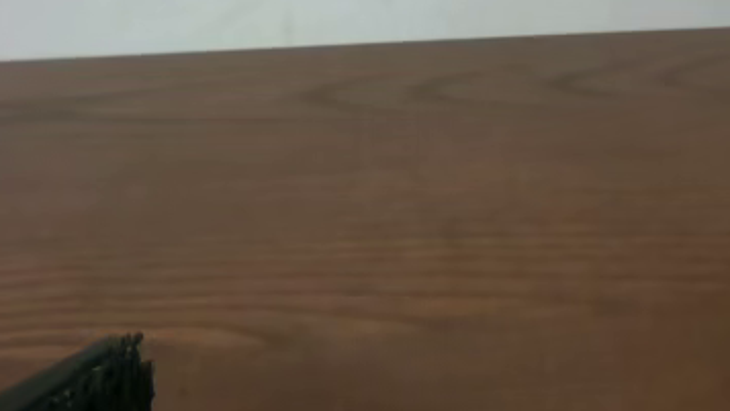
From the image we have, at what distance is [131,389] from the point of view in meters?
0.099

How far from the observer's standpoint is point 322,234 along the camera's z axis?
39.2 centimetres

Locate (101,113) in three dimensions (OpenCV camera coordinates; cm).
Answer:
(-19.6, -7.1, 53.3)

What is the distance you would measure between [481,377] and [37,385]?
0.788ft

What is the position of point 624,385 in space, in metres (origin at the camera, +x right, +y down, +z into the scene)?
(0.115, 0.080, 0.287)

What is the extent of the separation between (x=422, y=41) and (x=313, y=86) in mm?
125

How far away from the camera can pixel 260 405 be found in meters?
0.302

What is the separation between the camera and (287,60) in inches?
23.19

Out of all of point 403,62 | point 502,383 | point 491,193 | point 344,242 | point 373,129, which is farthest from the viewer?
point 403,62

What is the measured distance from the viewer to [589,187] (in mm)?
405

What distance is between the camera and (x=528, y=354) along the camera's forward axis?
0.306 m

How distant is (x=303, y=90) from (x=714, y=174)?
1.033ft

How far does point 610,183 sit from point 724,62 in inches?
9.03

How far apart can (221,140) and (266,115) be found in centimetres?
4.3

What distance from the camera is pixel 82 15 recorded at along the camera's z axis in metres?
0.598

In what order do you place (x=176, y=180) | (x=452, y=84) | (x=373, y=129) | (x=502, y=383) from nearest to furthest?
(x=502, y=383) → (x=176, y=180) → (x=373, y=129) → (x=452, y=84)

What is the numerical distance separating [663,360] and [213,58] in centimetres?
45.6

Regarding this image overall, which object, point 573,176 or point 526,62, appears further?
point 526,62

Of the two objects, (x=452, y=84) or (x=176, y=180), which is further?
(x=452, y=84)

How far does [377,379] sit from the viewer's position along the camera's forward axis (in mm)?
305

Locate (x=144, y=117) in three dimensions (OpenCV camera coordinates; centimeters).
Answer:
(-16.1, -6.7, 52.2)

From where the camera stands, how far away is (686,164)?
41.4 centimetres

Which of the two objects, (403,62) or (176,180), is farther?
(403,62)
